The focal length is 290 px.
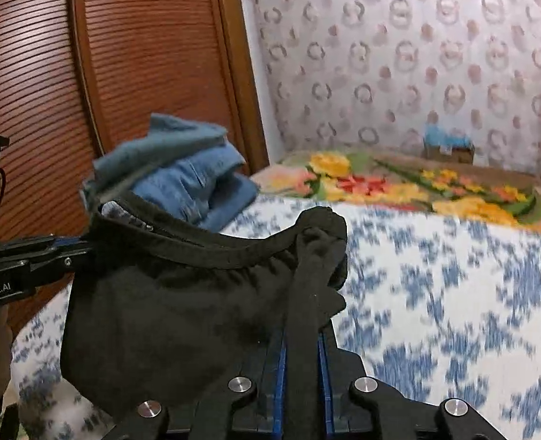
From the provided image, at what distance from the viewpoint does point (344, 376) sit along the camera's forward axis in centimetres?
8.0

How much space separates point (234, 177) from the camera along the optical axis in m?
0.488

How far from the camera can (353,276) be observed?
0.974 ft

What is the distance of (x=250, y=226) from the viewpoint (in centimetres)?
43.4

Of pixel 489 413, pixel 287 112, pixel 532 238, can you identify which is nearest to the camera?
pixel 489 413

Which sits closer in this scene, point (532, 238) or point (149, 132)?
point (532, 238)

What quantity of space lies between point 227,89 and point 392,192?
2.889ft

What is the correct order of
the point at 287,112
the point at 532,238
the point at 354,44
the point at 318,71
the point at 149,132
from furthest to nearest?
the point at 287,112 → the point at 318,71 → the point at 354,44 → the point at 149,132 → the point at 532,238

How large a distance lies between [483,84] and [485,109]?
167 millimetres

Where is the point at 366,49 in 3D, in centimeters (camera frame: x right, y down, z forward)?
(60.7, -117.1, 169.9)

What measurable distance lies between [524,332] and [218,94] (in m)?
1.367

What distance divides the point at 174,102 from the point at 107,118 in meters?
0.307

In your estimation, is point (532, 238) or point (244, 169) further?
point (244, 169)

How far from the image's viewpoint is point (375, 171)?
4.095 ft

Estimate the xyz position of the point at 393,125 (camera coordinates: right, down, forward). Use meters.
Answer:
(0.831, -0.675, 1.861)

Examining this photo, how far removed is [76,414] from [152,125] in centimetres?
42.8

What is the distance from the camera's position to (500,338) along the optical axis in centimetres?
18.3

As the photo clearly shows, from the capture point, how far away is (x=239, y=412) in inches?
2.72

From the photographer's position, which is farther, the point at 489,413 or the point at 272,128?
the point at 272,128

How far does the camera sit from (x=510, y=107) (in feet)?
4.333

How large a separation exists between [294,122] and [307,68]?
1.498ft

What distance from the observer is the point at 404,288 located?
265 mm

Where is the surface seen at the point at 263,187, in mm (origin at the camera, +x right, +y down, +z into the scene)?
(-29, -131, 1211)
